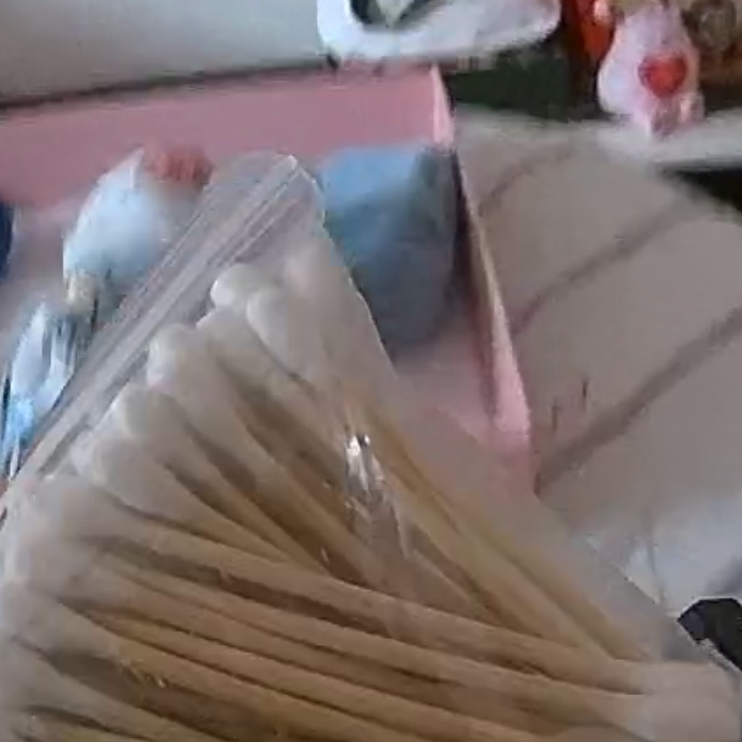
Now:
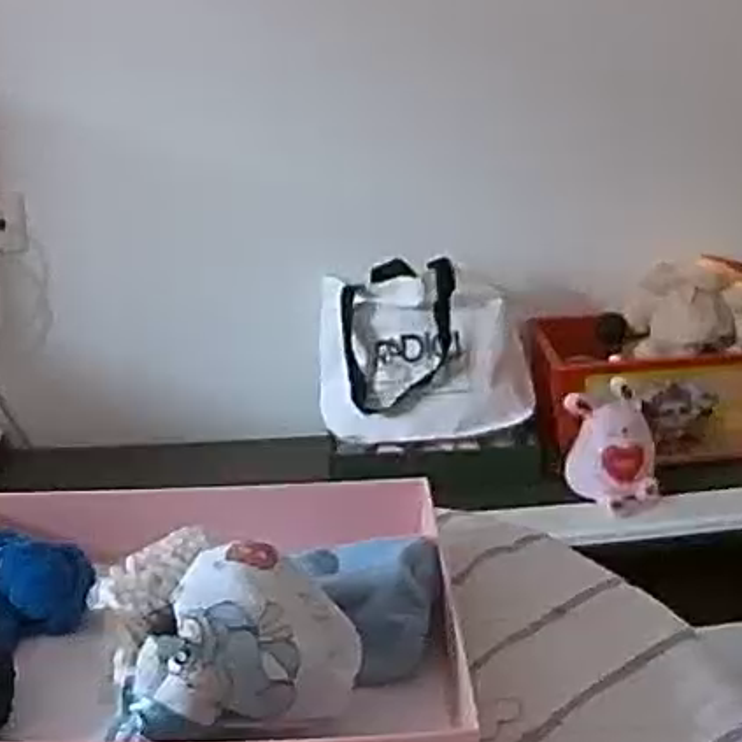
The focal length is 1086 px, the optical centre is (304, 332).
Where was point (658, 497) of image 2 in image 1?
[705, 115]
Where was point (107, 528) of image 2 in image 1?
[39, 166]
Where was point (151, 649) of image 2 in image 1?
[38, 329]
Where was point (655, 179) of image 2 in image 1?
out of view
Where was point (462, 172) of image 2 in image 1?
out of view
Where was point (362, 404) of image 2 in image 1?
[364, 18]
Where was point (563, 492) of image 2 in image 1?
[597, 110]
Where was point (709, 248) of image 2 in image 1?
out of view
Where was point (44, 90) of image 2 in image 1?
out of view
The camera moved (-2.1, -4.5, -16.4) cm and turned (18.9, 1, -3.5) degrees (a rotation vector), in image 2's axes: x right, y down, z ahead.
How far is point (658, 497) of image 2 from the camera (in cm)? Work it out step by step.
In image 1: (705, 115)
Lens distortion: too large to triangulate
Depth ≈ 141.8 cm
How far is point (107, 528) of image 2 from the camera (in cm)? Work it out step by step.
In image 1: (39, 166)
Lens distortion: too large to triangulate
Depth ≈ 65.5 cm
